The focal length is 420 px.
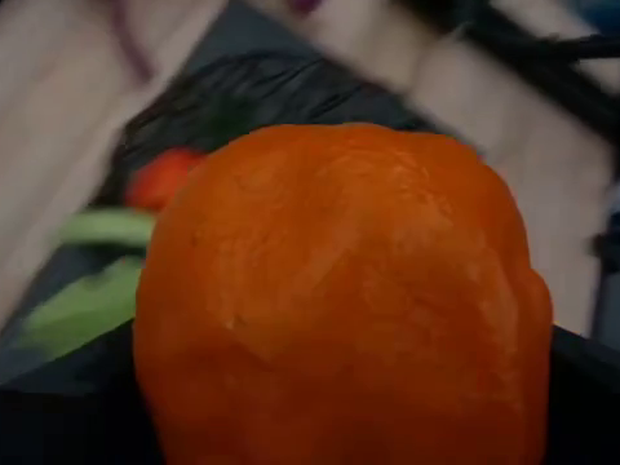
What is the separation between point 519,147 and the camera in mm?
560

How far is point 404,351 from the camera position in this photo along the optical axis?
61 mm

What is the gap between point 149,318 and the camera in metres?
0.068

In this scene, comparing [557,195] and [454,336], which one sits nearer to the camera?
[454,336]

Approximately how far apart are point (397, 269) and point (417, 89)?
0.506 m

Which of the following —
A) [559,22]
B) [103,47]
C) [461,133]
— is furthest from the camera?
[559,22]

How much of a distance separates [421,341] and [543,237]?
552mm

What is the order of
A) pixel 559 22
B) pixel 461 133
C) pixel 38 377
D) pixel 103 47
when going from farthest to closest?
pixel 559 22 → pixel 461 133 → pixel 103 47 → pixel 38 377

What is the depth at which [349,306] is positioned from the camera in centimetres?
6.1

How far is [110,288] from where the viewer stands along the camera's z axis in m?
0.215

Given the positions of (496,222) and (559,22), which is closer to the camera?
(496,222)

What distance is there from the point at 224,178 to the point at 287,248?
1.7cm

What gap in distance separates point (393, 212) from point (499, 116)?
0.570m

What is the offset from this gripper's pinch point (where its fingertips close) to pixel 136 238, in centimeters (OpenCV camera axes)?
(-10.6, -1.7, 12.8)

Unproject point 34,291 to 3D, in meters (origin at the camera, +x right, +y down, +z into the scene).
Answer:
(-0.216, 0.046, 0.317)

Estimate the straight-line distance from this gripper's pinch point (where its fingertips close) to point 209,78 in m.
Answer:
0.261

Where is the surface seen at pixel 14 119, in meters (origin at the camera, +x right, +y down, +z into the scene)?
(-0.251, -0.096, 0.343)

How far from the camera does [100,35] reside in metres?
0.389

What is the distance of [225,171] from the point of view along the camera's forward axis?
70 millimetres

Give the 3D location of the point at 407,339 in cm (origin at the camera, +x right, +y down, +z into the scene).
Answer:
(1.4, 1.5, 6.1)

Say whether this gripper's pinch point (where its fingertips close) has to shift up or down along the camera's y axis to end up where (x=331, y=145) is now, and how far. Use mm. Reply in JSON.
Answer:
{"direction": "up", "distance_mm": 35}

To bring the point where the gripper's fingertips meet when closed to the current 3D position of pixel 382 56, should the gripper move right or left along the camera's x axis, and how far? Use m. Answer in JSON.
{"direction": "right", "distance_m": 0.082}

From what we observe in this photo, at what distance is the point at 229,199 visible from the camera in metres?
0.067

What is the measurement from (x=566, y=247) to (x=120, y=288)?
544mm

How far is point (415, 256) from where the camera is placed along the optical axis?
0.203ft
